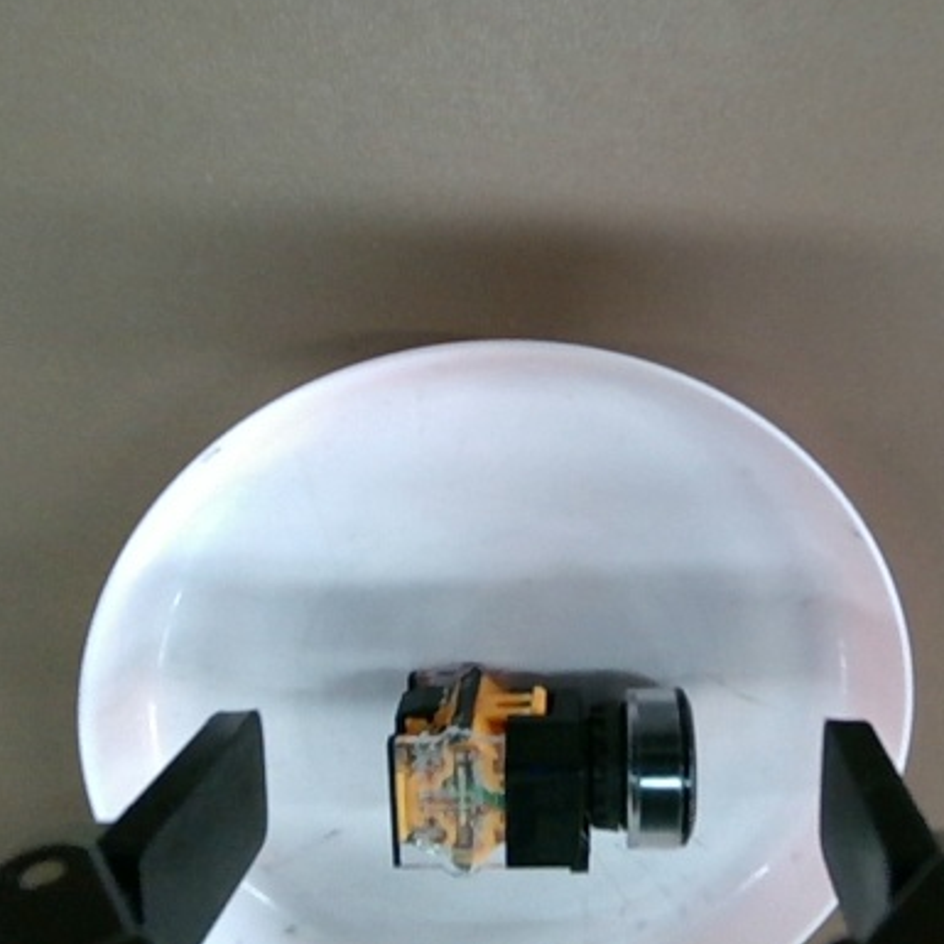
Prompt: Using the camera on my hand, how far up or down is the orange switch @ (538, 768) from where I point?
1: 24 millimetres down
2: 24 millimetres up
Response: 1

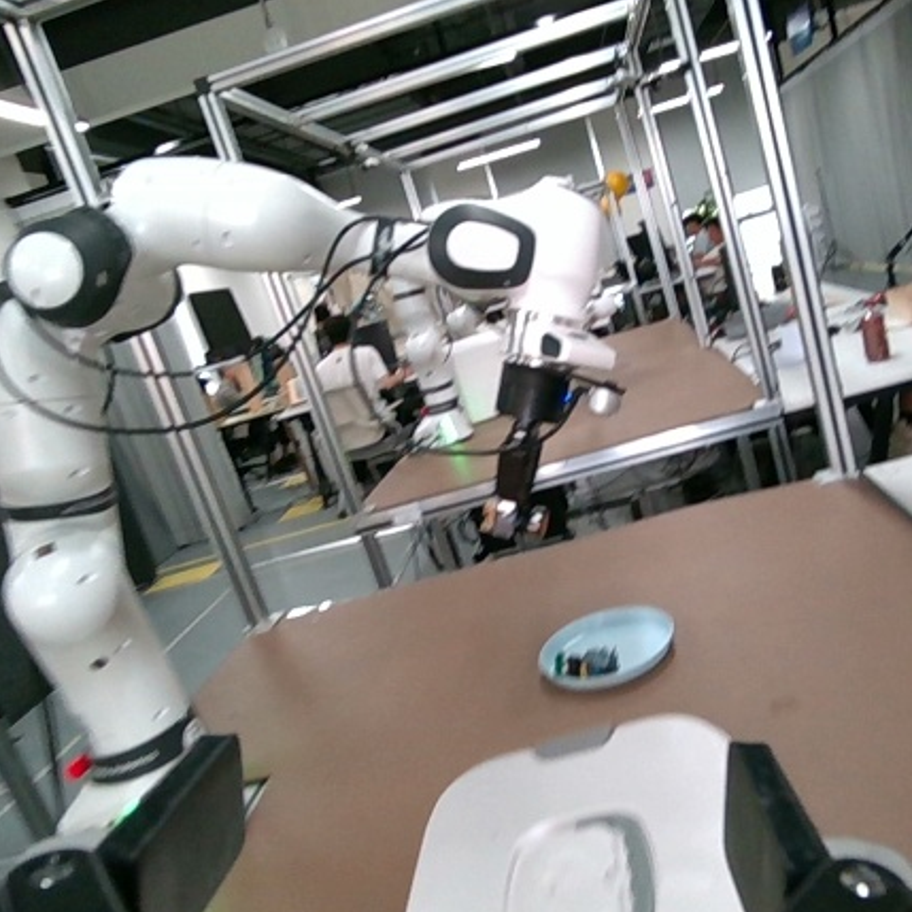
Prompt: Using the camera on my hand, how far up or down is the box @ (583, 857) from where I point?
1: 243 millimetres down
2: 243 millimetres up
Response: 1

